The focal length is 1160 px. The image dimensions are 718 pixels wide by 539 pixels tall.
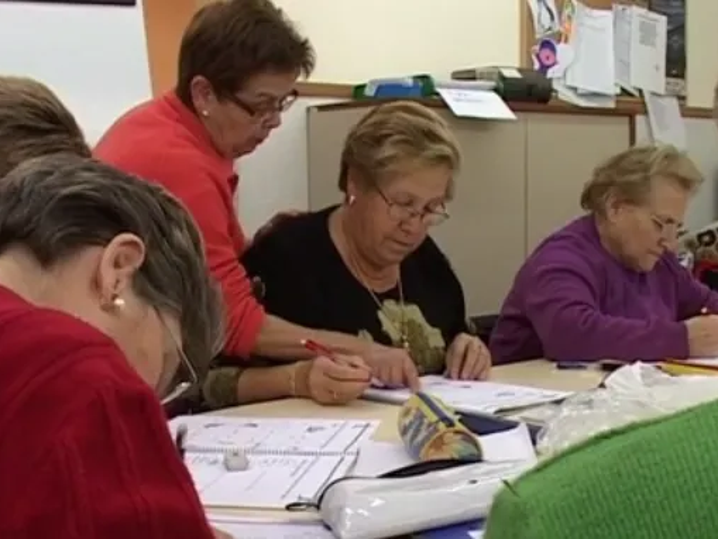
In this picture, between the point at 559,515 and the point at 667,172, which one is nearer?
the point at 559,515

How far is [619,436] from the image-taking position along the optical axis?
58 cm

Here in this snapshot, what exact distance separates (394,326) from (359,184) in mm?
288

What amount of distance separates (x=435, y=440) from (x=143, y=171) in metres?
0.87

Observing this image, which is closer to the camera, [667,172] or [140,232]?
[140,232]

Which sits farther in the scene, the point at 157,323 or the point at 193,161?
the point at 193,161

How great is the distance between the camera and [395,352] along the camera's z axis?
2.02 meters

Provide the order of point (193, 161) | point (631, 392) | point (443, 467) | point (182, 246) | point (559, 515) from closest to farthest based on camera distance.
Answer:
1. point (559, 515)
2. point (182, 246)
3. point (443, 467)
4. point (631, 392)
5. point (193, 161)

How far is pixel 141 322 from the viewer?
1054 mm

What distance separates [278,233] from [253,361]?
273 millimetres

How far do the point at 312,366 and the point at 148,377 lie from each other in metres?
0.82

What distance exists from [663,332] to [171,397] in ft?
4.22

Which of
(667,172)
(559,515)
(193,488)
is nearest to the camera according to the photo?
(559,515)

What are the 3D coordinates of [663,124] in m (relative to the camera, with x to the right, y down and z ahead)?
(1.12, -0.53, 4.26)

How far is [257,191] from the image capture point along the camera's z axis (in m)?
3.17

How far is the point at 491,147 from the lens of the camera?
11.0 ft

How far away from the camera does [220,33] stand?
2165 mm

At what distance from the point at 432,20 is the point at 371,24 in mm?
249

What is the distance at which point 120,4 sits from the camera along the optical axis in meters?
2.46

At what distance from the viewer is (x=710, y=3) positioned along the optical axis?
4.49 m

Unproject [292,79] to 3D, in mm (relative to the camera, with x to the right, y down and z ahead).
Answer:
(-128, -367, 2252)

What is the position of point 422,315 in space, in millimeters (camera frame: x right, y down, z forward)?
(128, 92, 2339)

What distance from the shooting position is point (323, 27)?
328cm
